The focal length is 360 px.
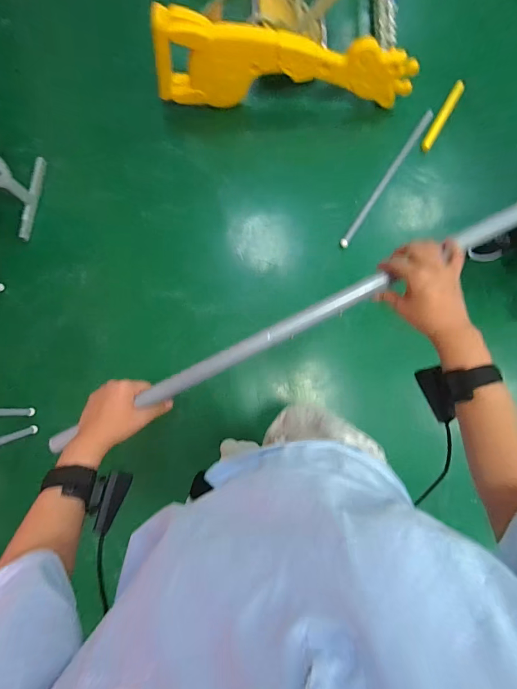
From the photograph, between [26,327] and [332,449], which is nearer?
[332,449]

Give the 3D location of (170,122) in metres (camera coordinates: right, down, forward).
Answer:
(-0.393, -0.997, 1.612)

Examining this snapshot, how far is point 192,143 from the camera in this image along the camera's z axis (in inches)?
63.57

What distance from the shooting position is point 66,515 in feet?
1.331

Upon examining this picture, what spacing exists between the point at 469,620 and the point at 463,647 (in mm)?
15

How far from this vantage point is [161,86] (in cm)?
143.5

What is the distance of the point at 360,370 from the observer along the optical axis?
135.0 centimetres

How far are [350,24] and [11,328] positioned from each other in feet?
7.316

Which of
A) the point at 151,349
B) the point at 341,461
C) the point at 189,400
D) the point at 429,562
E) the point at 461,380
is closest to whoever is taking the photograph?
the point at 429,562

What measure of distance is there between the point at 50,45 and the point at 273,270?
154.0 cm

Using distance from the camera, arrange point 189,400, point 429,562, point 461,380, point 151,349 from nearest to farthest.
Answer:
point 429,562, point 461,380, point 189,400, point 151,349

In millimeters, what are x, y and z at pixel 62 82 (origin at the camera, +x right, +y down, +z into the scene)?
(-882, -1184, 1623)

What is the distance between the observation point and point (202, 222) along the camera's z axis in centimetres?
151.3

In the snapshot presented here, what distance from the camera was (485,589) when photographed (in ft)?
0.679

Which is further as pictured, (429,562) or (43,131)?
(43,131)

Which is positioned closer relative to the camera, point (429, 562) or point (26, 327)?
point (429, 562)

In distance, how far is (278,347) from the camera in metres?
1.401

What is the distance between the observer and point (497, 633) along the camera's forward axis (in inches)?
7.19

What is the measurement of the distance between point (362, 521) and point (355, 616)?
0.069 metres

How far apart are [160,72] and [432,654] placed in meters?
1.764

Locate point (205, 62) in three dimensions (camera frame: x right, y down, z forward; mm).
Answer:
(-204, -1089, 1378)

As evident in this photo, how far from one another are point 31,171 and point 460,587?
74.50 inches

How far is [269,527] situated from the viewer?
0.266 meters
